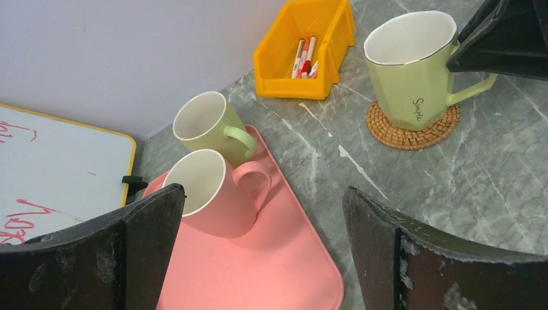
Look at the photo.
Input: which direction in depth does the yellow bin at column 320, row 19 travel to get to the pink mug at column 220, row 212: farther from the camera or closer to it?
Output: closer
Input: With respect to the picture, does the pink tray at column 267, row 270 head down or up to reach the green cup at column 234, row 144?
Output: up
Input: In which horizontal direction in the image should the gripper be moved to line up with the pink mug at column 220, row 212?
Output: left
